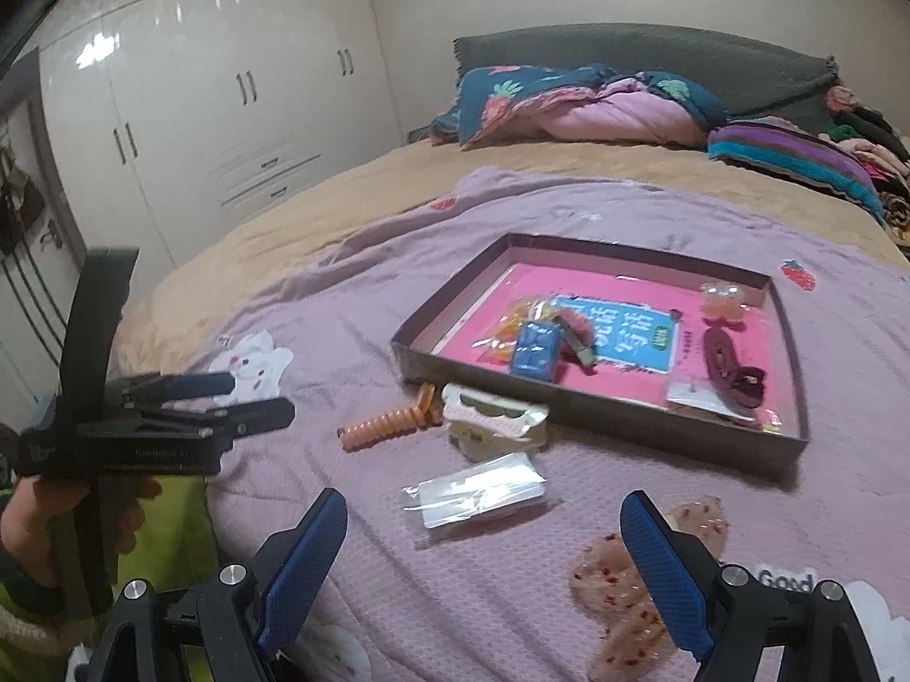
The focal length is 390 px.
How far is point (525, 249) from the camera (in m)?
0.43
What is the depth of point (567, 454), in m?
0.24
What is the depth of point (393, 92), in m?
2.20
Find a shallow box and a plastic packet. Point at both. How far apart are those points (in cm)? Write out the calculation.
Shallow box: pixel (652, 347), depth ≈ 29.8 cm
Plastic packet: pixel (502, 486), depth ≈ 21.7 cm
Gap in the image plane ≈ 15.9 cm
Depth gap = 29.8 − 21.7 = 8.1 cm
Total distance = √(gap in the image plane² + depth gap²) = √(15.9² + 8.1²) = 17.8 cm
